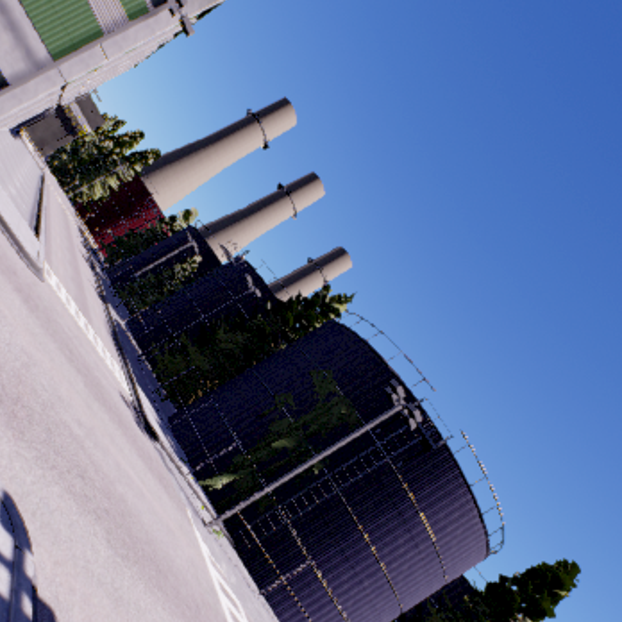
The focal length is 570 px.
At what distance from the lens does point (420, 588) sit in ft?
101

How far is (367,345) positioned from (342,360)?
1665 mm

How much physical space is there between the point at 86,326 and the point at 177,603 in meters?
16.5

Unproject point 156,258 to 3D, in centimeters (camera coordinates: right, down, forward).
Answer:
(-1875, -575, 6988)

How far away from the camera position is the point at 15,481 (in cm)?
793

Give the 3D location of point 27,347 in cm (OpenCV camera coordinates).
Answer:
(-682, 95, 1340)

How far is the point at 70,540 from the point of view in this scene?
8.49 m

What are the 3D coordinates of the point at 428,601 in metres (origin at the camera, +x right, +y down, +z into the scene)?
(8.12, 20.20, 37.23)

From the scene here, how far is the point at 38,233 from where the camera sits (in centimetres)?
2764

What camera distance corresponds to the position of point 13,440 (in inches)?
349

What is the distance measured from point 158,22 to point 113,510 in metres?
28.6

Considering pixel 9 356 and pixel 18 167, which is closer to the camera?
pixel 9 356

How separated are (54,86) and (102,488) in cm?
2615

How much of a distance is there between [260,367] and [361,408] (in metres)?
8.06

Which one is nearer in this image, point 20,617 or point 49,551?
point 20,617

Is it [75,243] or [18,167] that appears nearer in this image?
[18,167]

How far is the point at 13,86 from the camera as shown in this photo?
905 inches

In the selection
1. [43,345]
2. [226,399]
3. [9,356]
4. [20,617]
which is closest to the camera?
[20,617]

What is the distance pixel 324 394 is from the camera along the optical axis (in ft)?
102

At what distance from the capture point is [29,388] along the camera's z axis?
11.5 m

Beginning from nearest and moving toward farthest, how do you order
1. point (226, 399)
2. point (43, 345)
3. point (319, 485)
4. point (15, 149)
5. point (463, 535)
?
1. point (43, 345)
2. point (319, 485)
3. point (463, 535)
4. point (226, 399)
5. point (15, 149)

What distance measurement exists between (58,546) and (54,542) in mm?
88

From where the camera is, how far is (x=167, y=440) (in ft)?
86.4
